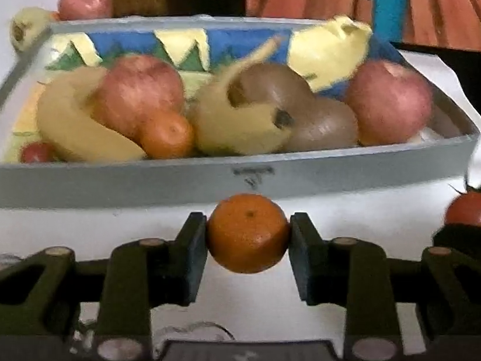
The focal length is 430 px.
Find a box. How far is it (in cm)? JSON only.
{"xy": [326, 55], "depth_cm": 46.8}
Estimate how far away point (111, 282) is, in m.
0.083
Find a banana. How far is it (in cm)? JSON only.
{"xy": [76, 136], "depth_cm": 27.0}
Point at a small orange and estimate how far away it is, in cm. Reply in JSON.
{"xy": [248, 229], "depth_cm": 14.4}
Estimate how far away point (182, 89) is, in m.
0.301
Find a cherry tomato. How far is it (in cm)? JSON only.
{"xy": [471, 208], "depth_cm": 16.5}
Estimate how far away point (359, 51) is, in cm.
45.3
